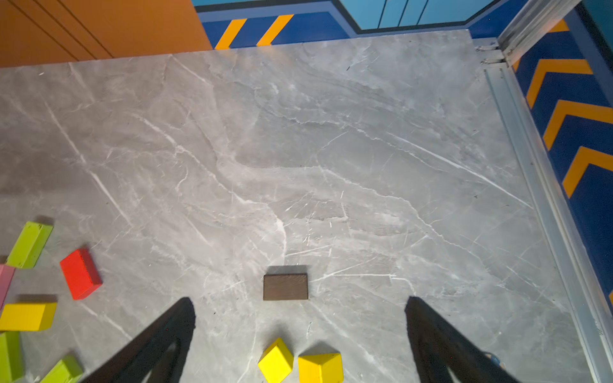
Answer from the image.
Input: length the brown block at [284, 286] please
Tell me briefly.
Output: Best guess, 5.9 centimeters.
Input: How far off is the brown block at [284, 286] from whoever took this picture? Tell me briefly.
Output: 28.7 centimeters from the camera.
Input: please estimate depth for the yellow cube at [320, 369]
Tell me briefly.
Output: About 24.9 centimeters.
